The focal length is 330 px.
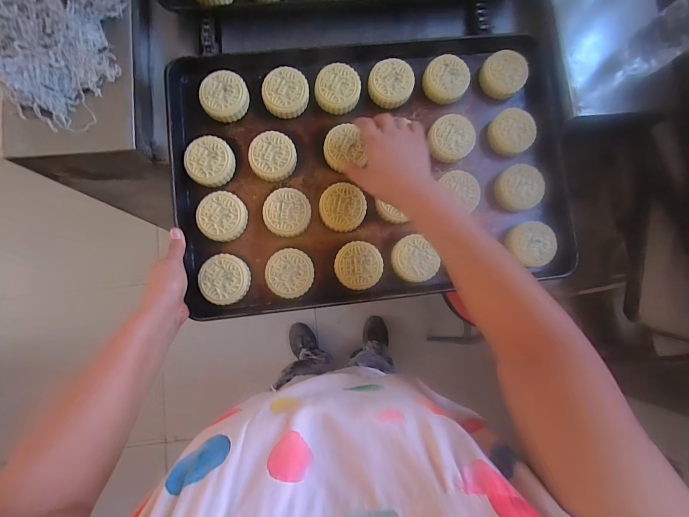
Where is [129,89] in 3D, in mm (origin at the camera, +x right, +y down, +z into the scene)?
(-305, -239, 466)

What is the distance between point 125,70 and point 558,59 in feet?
2.125

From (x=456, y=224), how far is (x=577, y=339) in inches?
6.09

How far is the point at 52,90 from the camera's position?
1.461 ft

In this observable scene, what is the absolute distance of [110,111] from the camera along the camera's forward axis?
45.9 cm

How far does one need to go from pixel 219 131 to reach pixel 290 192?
0.507 ft

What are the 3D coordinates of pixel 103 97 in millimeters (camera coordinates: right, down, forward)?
(-339, -226, 462)

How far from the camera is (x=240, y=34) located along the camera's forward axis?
21.19 inches

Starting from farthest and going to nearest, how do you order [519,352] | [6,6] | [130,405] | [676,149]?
[676,149]
[6,6]
[130,405]
[519,352]

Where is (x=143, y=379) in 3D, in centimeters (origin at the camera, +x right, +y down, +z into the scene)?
(-22.9, 13.8, 37.3)

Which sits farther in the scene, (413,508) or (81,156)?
(81,156)

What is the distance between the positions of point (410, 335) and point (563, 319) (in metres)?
1.074

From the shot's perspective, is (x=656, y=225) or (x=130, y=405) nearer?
(x=130, y=405)

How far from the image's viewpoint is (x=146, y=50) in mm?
521

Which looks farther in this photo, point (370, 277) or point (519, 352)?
point (370, 277)

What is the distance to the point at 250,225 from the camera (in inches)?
19.91

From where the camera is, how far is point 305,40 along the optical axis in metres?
0.544

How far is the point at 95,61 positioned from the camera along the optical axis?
45.9 centimetres

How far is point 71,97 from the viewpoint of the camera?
457 millimetres

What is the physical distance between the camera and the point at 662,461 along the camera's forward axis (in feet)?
0.677

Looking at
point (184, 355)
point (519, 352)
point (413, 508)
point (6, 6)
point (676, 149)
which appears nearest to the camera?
point (413, 508)

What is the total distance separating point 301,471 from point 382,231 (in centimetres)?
35.7

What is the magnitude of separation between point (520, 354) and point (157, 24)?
70.6cm
